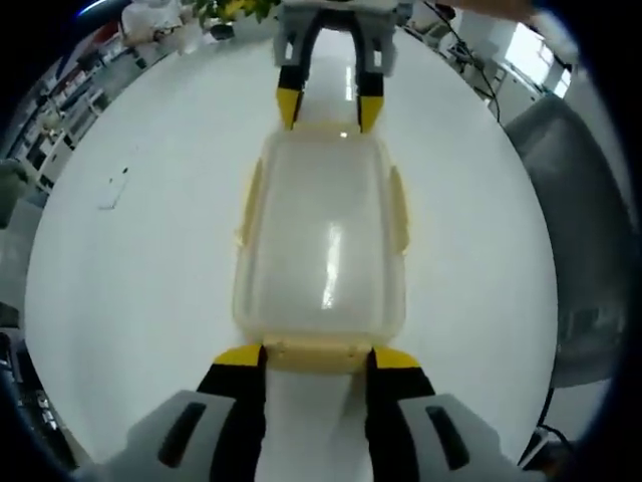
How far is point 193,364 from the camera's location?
0.387ft

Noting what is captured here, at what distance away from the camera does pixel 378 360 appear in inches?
3.41

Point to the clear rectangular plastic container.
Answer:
(321, 236)

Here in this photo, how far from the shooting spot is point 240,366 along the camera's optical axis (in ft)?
0.269

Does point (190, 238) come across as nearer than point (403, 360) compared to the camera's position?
No

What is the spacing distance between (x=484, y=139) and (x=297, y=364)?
1.150 ft

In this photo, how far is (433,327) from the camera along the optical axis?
12.7cm

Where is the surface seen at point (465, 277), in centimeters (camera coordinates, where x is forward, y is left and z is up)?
(13.8, -11.9, -2.3)

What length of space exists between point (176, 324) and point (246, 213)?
10.2 centimetres

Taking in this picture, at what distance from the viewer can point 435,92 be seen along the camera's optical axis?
24.1cm

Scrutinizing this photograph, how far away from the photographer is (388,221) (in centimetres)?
14.1

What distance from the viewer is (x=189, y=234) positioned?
15.2cm

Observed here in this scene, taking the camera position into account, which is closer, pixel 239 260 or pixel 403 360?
pixel 403 360

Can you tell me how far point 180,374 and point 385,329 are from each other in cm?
15.3

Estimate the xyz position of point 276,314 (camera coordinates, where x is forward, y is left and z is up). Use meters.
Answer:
(0.121, 0.025, -0.039)

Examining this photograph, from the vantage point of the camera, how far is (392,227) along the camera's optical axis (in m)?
0.139

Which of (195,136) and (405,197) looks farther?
(195,136)

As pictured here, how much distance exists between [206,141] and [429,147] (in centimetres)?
24.6
